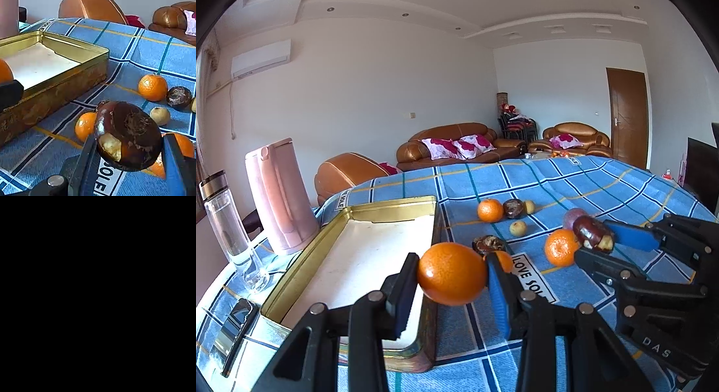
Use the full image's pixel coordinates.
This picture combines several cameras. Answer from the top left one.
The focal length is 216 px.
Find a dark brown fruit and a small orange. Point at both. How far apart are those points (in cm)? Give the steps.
Dark brown fruit: at (179, 96), depth: about 32.7 cm
Small orange: at (152, 87), depth: about 32.9 cm
Offset across the image: about 4.3 cm
Depth offset = 32.9 - 32.7 = 0.2 cm
Distance = sqrt(offset across the image^2 + depth offset^2) = sqrt(4.3^2 + 0.2^2) = 4.3 cm
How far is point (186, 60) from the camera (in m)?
0.42
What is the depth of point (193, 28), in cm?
237.8
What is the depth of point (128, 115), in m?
0.12
